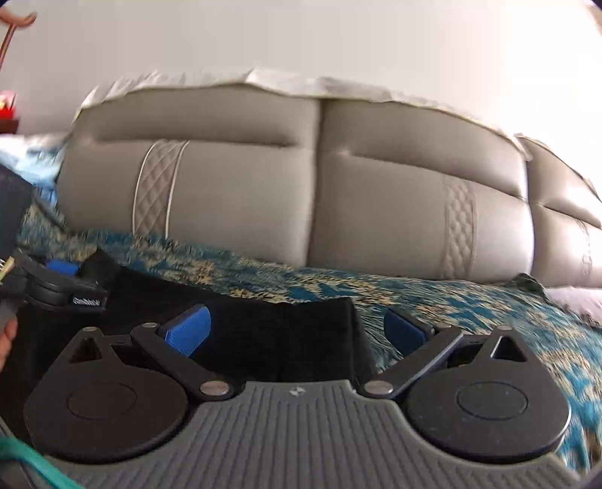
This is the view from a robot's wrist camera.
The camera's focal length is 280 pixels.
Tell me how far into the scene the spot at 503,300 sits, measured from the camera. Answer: I'd estimate 39.8 cm.
